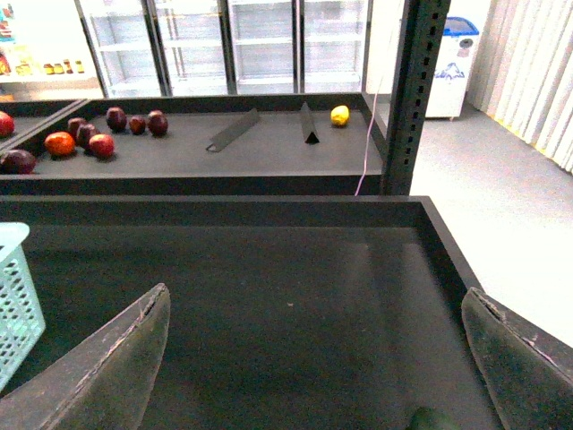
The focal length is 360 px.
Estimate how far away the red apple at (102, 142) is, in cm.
113.8
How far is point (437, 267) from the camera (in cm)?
66.8
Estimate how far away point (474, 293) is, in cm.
9.5
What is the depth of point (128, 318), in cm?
8.2
